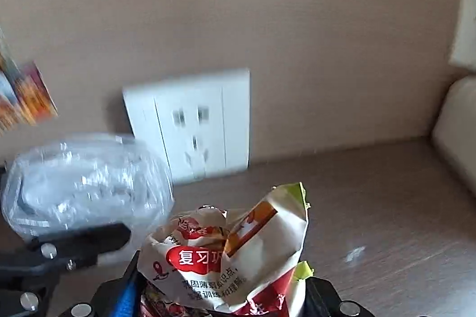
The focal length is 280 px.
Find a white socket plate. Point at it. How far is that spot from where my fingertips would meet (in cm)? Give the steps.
Where the fingertips would meet: at (217, 265), depth ≈ 12.9 cm
White socket plate: at (189, 124), depth ≈ 18.9 cm
Ahead = object depth - fingertip depth = 18.9 - 12.9 = 6.0 cm
Right of the fingertips ≈ -1.9 cm
Down from the fingertips ≈ -8.2 cm
Total distance = √(ahead² + right² + down²) = √(6.0² + (-1.9)² + (-8.2)²) = 10.3 cm
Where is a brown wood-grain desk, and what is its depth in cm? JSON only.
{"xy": [411, 272], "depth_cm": 15.0}
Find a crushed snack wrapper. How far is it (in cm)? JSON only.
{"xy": [220, 290], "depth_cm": 7.5}
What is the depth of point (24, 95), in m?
0.15
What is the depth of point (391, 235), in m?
0.17
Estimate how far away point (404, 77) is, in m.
0.19
